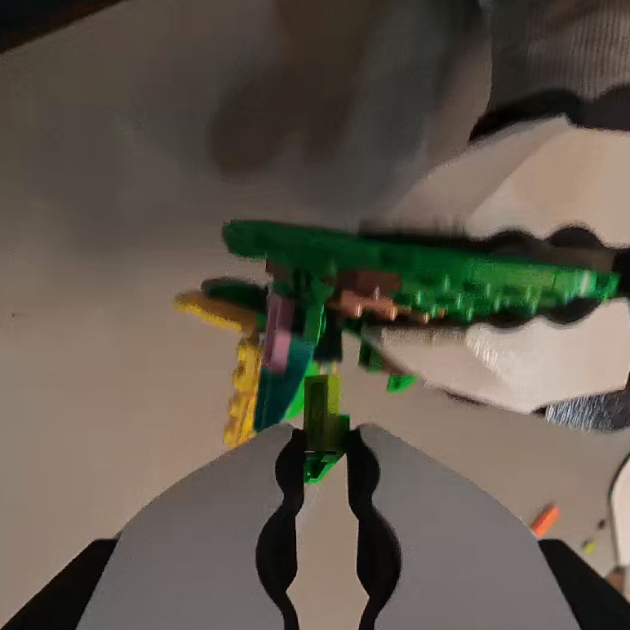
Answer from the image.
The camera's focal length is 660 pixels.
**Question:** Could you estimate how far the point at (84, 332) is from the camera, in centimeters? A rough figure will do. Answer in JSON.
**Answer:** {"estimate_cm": 23}

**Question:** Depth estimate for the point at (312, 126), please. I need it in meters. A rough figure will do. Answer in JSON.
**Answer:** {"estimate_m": 0.27}

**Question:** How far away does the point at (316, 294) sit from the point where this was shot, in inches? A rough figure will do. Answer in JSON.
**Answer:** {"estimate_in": 5}

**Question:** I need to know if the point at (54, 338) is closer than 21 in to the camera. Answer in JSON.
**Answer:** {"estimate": true}

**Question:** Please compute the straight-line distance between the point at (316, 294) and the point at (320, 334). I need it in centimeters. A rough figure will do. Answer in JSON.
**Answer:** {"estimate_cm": 1}

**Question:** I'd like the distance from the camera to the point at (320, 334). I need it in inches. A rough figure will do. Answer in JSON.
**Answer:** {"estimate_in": 5}

